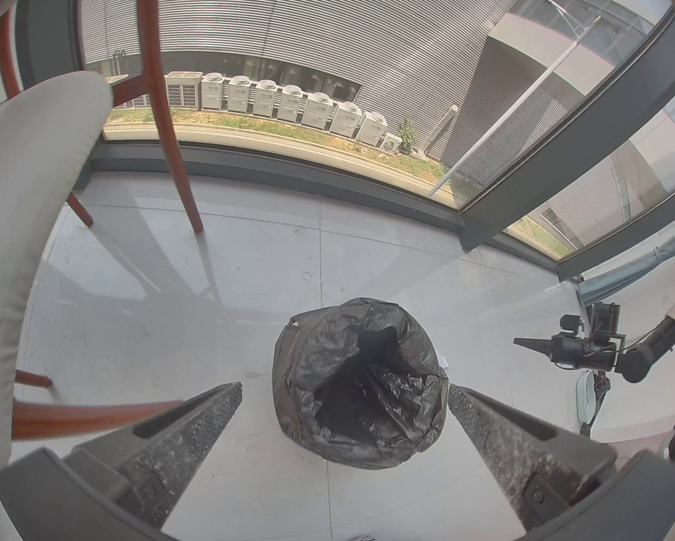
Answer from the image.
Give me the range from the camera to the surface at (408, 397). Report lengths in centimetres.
28.6 centimeters
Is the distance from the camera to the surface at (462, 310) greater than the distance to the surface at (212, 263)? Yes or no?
Yes
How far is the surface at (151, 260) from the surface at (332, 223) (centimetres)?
50.0 centimeters
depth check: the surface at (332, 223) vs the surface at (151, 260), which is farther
The surface at (332, 223)
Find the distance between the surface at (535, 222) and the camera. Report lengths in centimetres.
96.3 centimeters
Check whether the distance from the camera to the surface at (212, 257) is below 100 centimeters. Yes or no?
Yes
